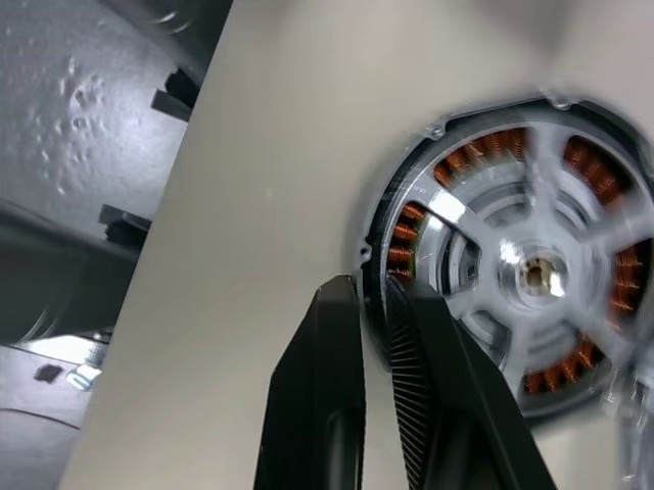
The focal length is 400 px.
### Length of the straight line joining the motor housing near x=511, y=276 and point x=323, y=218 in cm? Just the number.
5.8

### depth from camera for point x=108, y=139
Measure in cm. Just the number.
76.7

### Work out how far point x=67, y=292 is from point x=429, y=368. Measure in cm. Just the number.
32.6

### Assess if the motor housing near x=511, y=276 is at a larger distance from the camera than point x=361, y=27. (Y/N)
N.

